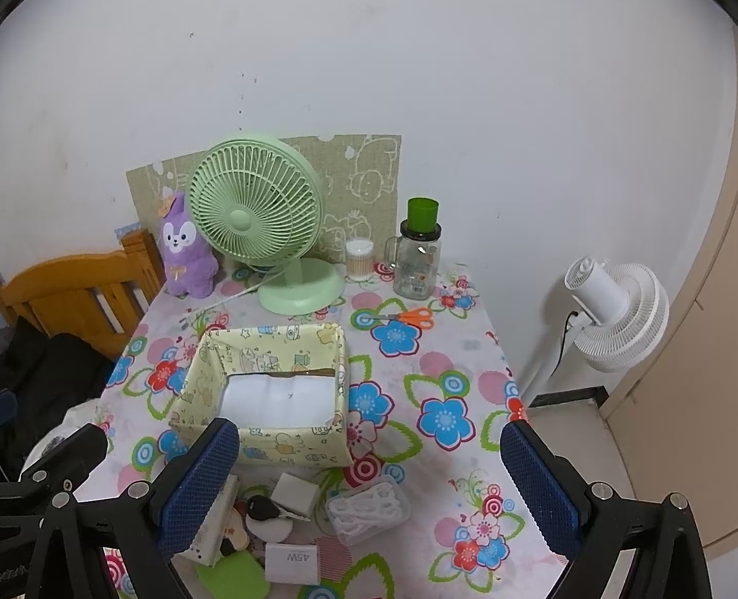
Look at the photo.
**Find the distance between the spot at pixel (357, 493) and the spot at pixel (456, 567).
A: 14.6cm B: 31.8cm C: 68.9cm D: 149.6cm**
A

**Find the distance between the spot at pixel (266, 293) and the spot at pixel (509, 526).
A: 55.8cm B: 39.3cm**
A

**Find the distance between the spot at pixel (615, 452) and the spot at pixel (182, 89).
A: 187.2cm B: 120.6cm**
A

